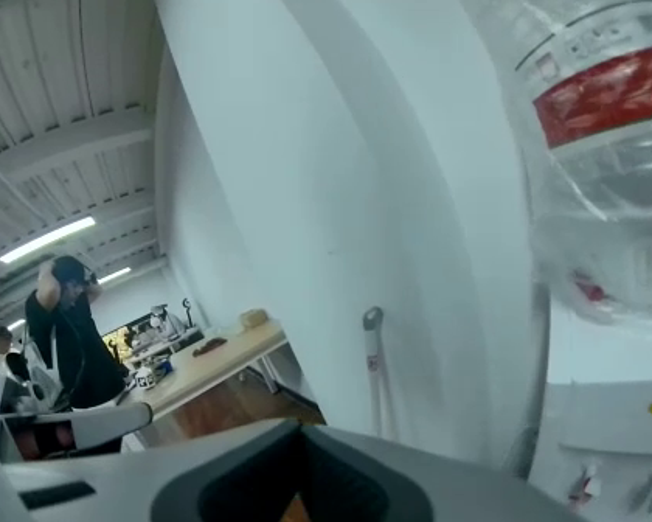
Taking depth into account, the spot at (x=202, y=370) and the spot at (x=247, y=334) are 37.8 cm apart.
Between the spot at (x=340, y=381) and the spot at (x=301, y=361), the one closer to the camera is the spot at (x=340, y=381).
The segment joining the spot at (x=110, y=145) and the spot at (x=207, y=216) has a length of 125.0 cm.
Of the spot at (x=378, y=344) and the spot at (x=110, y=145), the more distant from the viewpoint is the spot at (x=110, y=145).
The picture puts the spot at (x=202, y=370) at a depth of 92.7 cm.
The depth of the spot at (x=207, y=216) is 175.9 cm.
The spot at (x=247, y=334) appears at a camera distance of 127.8 cm.
